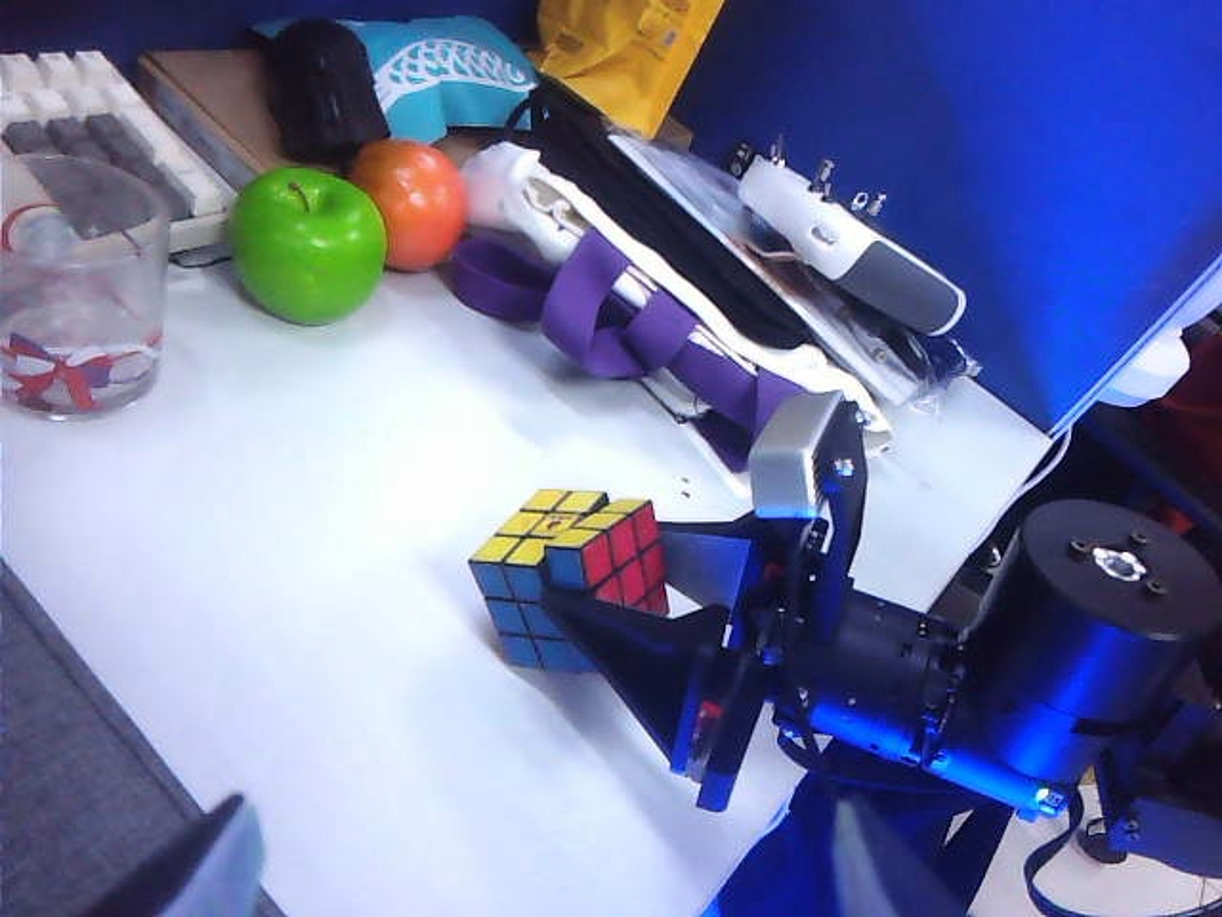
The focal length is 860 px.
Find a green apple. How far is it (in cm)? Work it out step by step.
Pixel: (308, 234)
Opposite edges: (281, 316), (329, 174)
Size in the image = sqrt((329 - 281)^2 + (316 - 174)^2) = 150 px
Real size: about 8.1 cm
Depth = focal length * real size / size in the image = 860 * 8.1 / 150 = 46.4 cm
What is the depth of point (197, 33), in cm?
58.3
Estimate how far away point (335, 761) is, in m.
0.332
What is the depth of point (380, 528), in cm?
41.4
